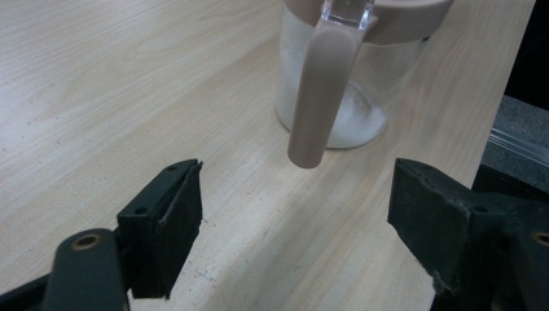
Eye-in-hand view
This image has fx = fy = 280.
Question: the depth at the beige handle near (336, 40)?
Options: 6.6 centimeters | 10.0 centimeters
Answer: 10.0 centimeters

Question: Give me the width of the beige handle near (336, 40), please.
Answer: 1.7 centimeters.

